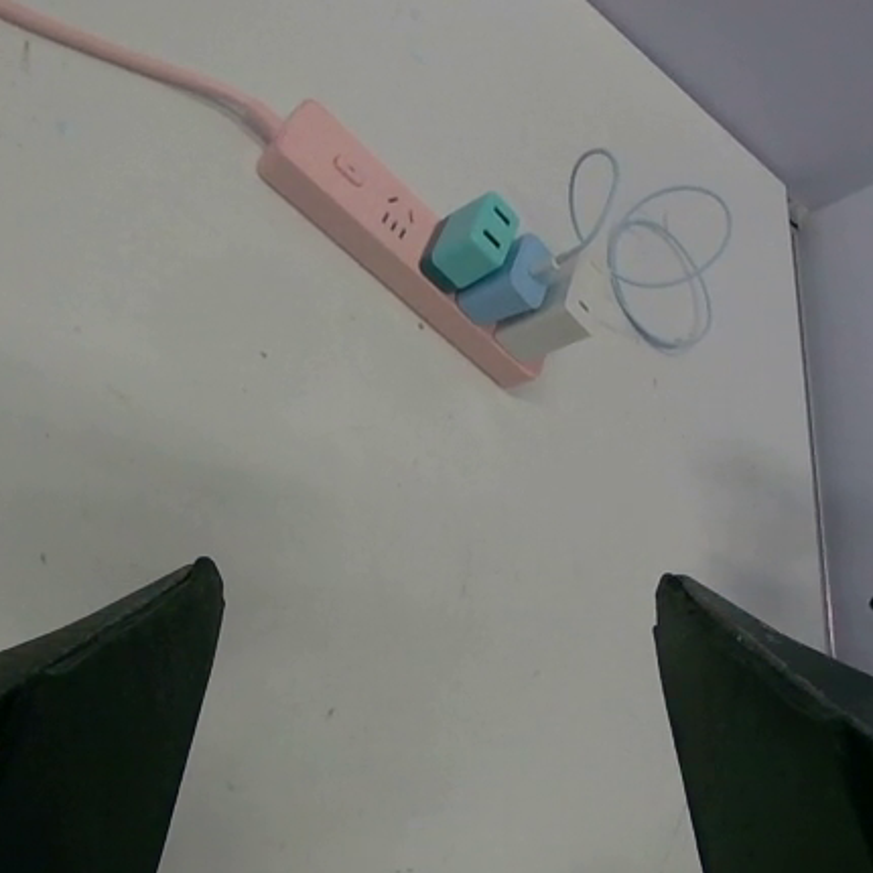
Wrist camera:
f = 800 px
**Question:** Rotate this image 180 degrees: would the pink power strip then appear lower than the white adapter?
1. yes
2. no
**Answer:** 1

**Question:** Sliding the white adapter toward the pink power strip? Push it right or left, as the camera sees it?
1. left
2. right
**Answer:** 1

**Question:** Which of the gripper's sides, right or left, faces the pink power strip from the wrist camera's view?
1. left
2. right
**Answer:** 1

